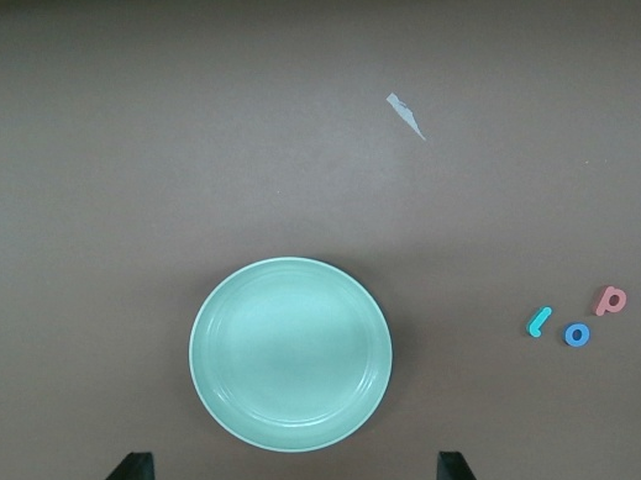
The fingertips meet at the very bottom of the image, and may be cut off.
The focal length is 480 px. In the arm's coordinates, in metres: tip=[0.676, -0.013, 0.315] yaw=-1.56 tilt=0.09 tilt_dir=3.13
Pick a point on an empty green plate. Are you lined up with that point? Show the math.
Empty green plate: at (290, 352)
Spot straight below the gripper: (317, 287)
Offset right in the picture ≈ -0.029 m
Offset up in the picture ≈ -0.068 m
Picture right, in the arm's axes = (cos(yaw), sin(yaw)) = (cos(-1.56), sin(-1.56)) = (0.011, -1.000)
Picture up, in the arm's axes = (-sin(yaw), cos(yaw)) = (1.000, 0.011)
Move = offset right · picture right + offset up · picture up = -0.029 · (0.011, -1.000) + (-0.068) · (1.000, 0.011) = (-0.068, 0.028) m
Goal = tip + move = (0.676, -0.013) + (-0.068, 0.028) = (0.608, 0.015) m
Distance to move = √((-0.068)² + 0.028²) = 0.074 m
Lined up (within 0.02 m)? 0.074 ≥ 0.02, so no
